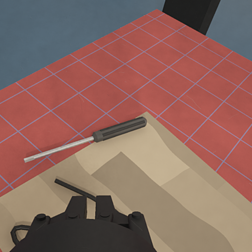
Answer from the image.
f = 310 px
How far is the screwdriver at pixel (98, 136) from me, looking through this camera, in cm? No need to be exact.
roughly 35 cm
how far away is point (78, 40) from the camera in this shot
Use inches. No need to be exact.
roughly 79 in
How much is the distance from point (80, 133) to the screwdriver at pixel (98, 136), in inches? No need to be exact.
roughly 1 in
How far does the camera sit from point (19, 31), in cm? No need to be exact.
roughly 196 cm
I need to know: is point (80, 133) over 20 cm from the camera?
yes
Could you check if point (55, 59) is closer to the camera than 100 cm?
no
